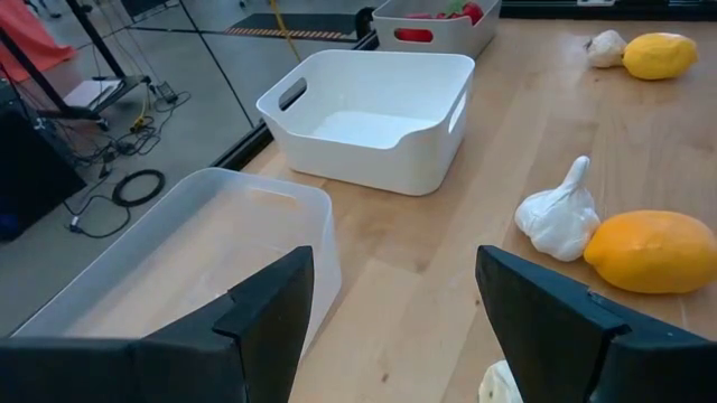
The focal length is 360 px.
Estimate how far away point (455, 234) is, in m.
0.309
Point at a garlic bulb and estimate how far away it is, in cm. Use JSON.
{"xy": [556, 216], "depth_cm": 25.9}
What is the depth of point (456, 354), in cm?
23.8
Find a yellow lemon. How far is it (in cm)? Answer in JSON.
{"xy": [651, 251], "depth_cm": 22.1}
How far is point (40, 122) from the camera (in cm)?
187.9
